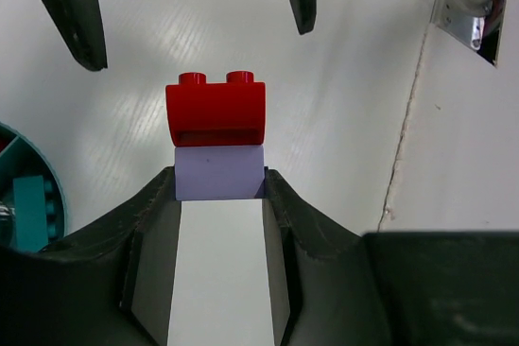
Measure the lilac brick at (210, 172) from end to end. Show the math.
Actual span ≈ 3.1 cm
Edges: (175, 174), (264, 171)
Span in pixels = √((264 − 175)² + (174 − 171)²) = 89 px
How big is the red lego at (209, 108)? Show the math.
Actual span ≈ 3.1 cm
Edges: (167, 110), (264, 107)
Span in pixels = √((264 − 167)² + (110 − 107)²) = 97 px
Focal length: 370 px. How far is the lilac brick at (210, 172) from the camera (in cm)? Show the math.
Distance = focal length × actual span / span in pixels = 370 × 3.1 / 89 = 12.9 cm
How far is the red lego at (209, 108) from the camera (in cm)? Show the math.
Distance = focal length × actual span / span in pixels = 370 × 3.1 / 97 = 11.8 cm
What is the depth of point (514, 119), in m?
0.536
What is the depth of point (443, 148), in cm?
47.3
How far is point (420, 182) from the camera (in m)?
0.447
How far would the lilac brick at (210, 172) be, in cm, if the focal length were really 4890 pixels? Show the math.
Distance = focal length × actual span / span in pixels = 4890 × 3.1 / 89 = 170.3 cm
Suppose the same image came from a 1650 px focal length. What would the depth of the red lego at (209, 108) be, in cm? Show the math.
Distance = focal length × actual span / span in pixels = 1650 × 3.1 / 97 = 52.7 cm
